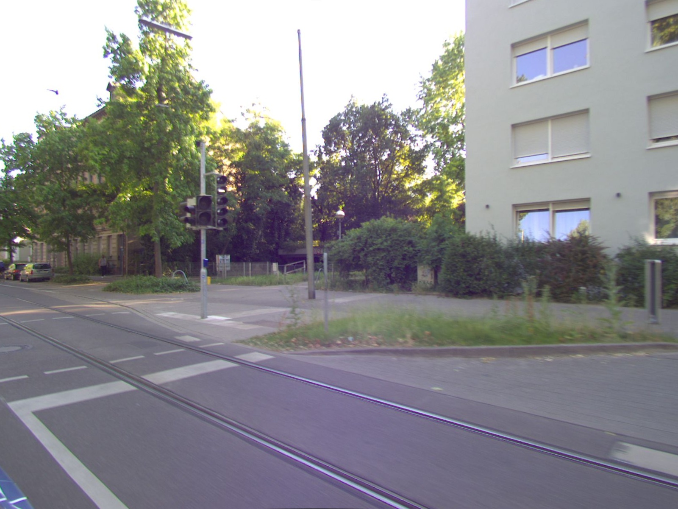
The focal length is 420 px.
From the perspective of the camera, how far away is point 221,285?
23.4m

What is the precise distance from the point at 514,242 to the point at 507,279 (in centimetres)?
129

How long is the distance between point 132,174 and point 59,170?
11.9 m

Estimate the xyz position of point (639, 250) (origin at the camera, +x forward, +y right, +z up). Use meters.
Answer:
(12.15, 8.31, 0.12)

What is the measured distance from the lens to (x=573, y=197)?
14215 millimetres

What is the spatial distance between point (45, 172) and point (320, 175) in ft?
75.4

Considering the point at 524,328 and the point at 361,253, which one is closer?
the point at 524,328

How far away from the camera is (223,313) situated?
37.1 ft

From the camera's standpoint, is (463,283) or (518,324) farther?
(463,283)

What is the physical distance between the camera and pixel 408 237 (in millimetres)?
17867

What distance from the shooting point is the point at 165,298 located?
15887 mm

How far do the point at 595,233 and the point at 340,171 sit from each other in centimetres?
2412

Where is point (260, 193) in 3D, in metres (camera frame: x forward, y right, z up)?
(32.73, -6.11, 4.64)

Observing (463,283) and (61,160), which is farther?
(61,160)

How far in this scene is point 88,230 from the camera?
28097 millimetres

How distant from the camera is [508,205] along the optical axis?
50.7 ft

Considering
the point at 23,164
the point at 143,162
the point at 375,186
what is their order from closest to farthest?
the point at 143,162 < the point at 23,164 < the point at 375,186

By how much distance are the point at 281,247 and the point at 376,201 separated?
12263mm

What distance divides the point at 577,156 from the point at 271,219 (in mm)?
31353

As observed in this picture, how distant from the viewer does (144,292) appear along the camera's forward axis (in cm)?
1870

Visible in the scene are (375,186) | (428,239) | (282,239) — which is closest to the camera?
(428,239)

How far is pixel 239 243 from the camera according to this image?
37701mm

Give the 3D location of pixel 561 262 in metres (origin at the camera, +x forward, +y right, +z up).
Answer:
(12.74, 6.50, -0.23)
